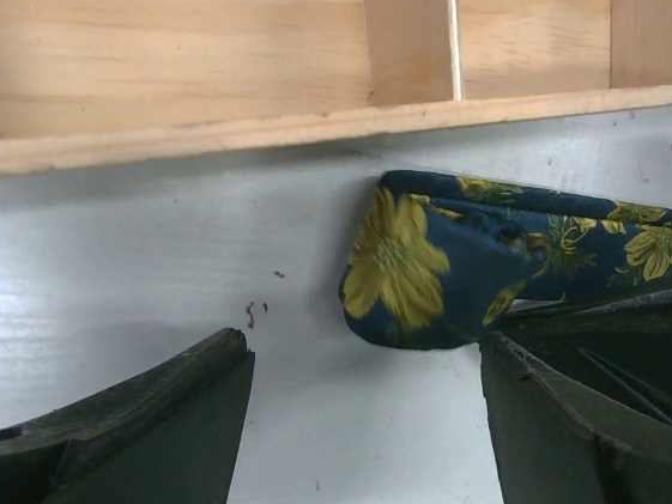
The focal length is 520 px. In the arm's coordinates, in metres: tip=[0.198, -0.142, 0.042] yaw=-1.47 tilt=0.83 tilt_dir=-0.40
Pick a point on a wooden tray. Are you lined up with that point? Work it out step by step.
Wooden tray: at (38, 78)
Where the gripper would land if lowered straight down: (319, 314)
Gap right in the picture ≈ -0.076 m
Gap up in the picture ≈ 0.070 m
Picture right, in the arm's axes = (cos(yaw), sin(yaw)) = (cos(-1.47), sin(-1.47)) = (0.101, -0.995)
Picture up, in the arm's axes = (-sin(yaw), cos(yaw)) = (0.995, 0.101)
Move = gap right × picture right + gap up × picture up = -0.076 × (0.101, -0.995) + 0.070 × (0.995, 0.101) = (0.062, 0.083) m
Target = tip + move = (0.198, -0.142) + (0.062, 0.083) = (0.260, -0.059) m
Distance to move = √(0.062² + 0.083²) = 0.104 m
Lined up (within 0.02 m)? 0.104 ≥ 0.02, so no
